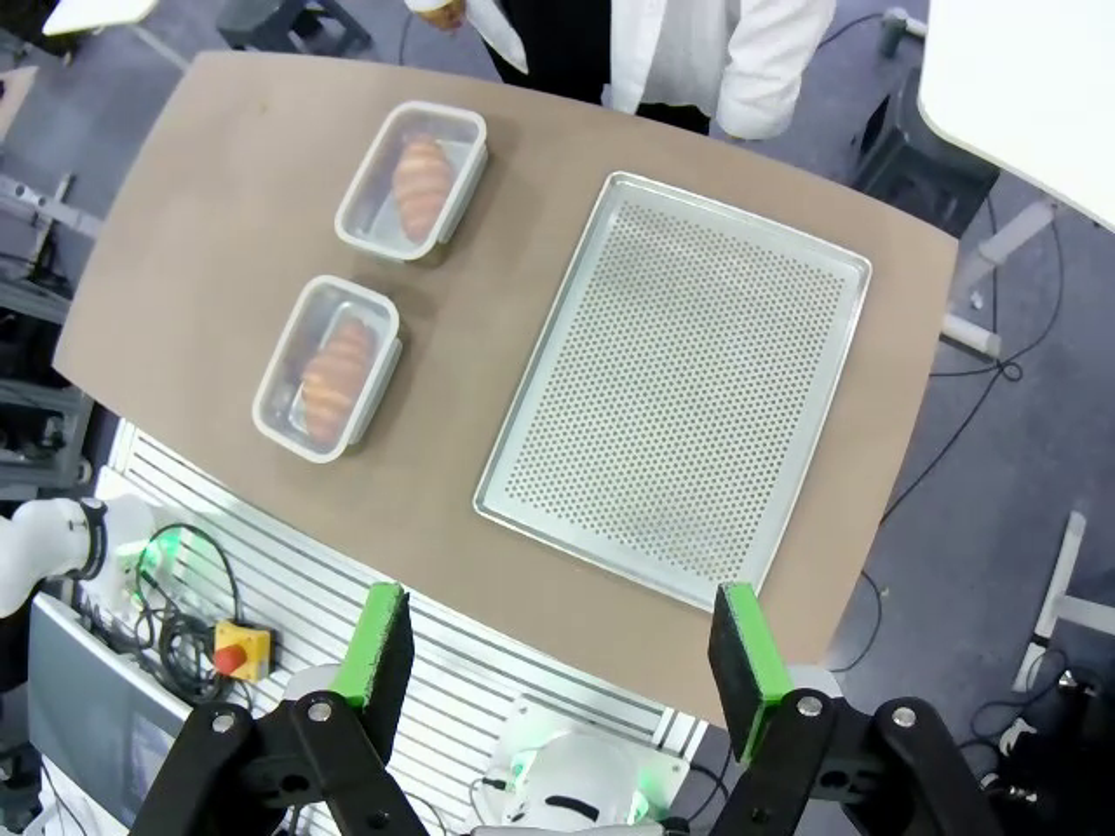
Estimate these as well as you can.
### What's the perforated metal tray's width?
30.8 cm

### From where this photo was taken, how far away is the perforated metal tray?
63.9 cm

